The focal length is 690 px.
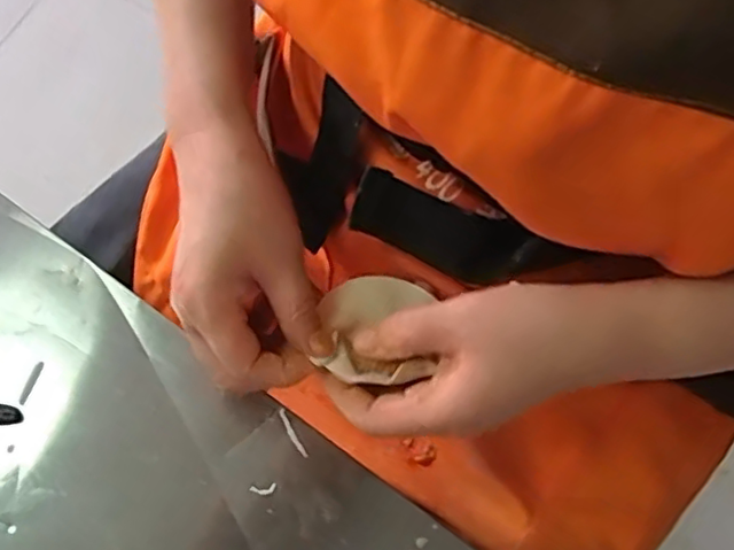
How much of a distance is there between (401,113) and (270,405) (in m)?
0.188

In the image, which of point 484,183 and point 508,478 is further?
point 508,478

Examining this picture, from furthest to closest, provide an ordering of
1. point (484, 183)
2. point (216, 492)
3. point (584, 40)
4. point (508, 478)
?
point (508, 478)
point (216, 492)
point (484, 183)
point (584, 40)

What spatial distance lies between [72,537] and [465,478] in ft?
0.770

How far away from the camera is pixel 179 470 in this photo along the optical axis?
1.189 ft

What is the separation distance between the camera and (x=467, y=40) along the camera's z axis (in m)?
0.251

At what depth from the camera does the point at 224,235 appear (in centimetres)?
33.2

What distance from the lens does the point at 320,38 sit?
0.284 m

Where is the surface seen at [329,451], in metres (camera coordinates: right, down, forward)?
(-0.022, 0.101, 0.385)

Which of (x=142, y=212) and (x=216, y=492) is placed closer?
(x=216, y=492)

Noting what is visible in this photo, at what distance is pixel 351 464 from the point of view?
1.260 feet

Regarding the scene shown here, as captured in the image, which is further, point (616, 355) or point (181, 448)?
point (181, 448)

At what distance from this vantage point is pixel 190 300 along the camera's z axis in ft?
1.079

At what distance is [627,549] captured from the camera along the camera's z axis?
1.410 feet

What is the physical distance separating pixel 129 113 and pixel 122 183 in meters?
1.069

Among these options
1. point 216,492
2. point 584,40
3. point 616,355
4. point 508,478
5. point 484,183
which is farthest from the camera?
point 508,478

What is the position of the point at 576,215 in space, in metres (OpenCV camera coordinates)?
(0.076, -0.020, 0.293)

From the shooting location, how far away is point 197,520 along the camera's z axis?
0.355 m

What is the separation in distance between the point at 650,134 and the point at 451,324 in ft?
0.364

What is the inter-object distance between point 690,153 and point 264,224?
0.173 m

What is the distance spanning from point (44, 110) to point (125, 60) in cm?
20.8

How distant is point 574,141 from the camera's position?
0.262 metres

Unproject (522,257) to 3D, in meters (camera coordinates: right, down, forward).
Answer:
(0.069, -0.005, 0.351)
